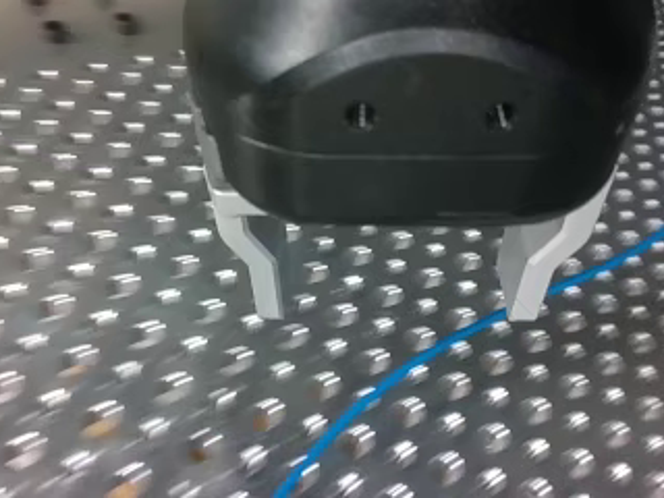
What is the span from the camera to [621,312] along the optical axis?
24.3 cm

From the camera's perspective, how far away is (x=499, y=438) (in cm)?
19.5

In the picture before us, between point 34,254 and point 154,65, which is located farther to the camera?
point 154,65

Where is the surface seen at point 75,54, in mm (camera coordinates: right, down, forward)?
(-108, -81, 272)

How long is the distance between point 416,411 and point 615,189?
0.542ft

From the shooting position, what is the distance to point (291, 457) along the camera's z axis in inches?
6.98

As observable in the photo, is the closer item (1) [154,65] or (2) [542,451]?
(2) [542,451]

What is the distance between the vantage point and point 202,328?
0.652ft

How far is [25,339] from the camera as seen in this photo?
0.184 metres

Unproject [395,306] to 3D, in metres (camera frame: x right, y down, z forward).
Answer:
(0.022, 0.020, 0.221)

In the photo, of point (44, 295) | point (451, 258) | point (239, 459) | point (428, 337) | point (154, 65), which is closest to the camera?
point (239, 459)

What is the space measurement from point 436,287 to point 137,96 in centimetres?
14.4

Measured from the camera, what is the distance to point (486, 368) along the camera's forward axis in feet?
0.695

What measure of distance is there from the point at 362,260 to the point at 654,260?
5.22 inches

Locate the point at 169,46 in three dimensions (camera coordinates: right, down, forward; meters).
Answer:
(-0.073, -0.091, 0.291)

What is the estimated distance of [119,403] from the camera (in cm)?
17.7

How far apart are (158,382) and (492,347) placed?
0.112 metres

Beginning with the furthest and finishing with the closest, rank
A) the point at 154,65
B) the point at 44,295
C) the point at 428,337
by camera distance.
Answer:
the point at 154,65 > the point at 428,337 > the point at 44,295

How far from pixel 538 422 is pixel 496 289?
0.054 metres

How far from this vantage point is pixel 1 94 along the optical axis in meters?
0.248

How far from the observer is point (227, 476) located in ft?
0.558

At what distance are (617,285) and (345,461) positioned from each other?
14.1 cm
